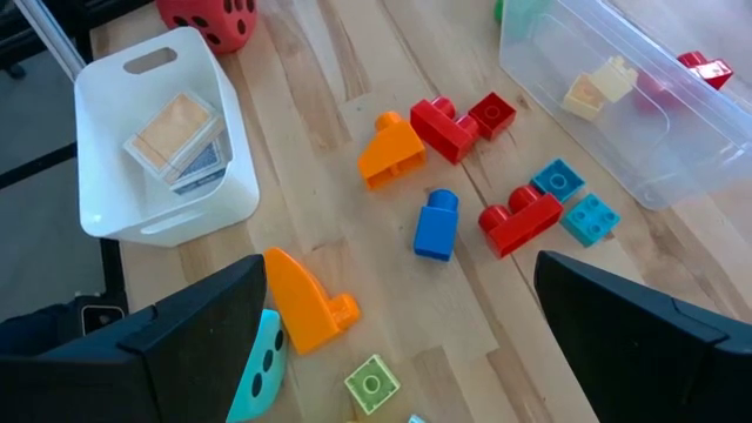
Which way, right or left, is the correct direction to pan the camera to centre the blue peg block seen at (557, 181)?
Right.
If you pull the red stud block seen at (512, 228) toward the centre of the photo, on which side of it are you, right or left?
Left.
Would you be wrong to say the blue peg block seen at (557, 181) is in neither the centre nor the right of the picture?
Yes.
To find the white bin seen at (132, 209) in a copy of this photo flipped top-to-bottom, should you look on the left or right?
Left.
